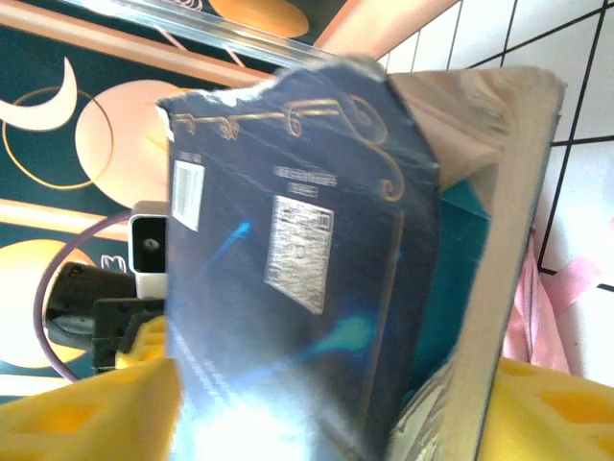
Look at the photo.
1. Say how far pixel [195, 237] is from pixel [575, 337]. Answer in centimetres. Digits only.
26.8
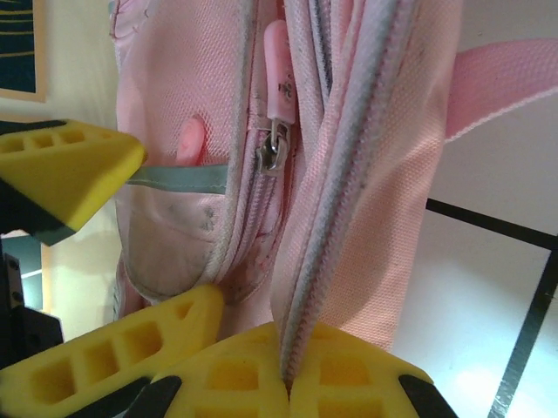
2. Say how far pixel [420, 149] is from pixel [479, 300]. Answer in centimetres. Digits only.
5.3
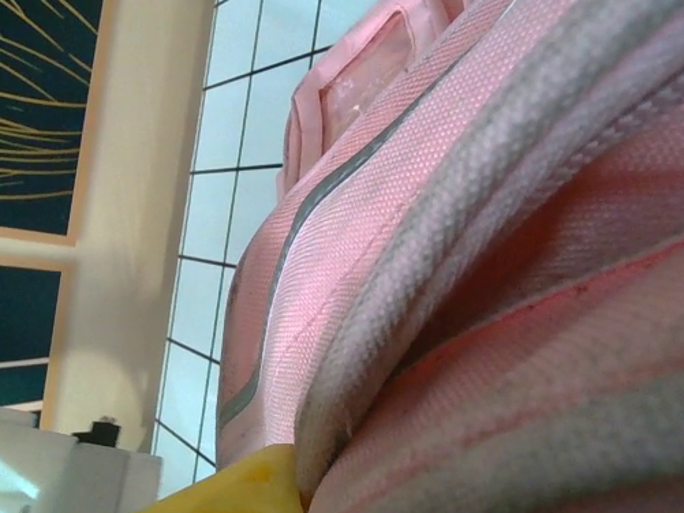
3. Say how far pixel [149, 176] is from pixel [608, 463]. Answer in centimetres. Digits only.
68.4
